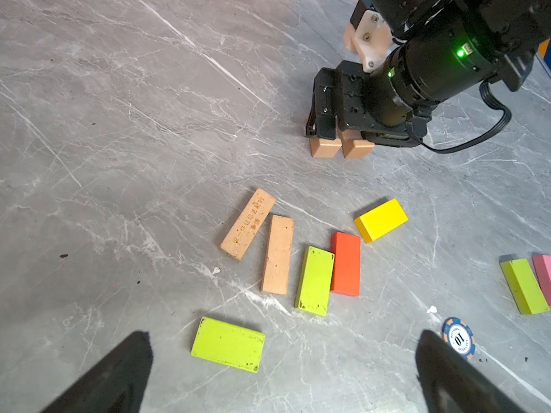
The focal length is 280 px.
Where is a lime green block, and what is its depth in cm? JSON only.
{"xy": [229, 345], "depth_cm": 24.4}
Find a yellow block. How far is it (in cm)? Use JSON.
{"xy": [388, 217], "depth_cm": 33.4}
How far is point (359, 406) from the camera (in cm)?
26.3
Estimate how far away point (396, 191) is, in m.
0.37
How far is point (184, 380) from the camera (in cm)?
24.0
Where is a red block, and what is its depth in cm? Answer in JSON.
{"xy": [344, 242], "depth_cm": 30.9}
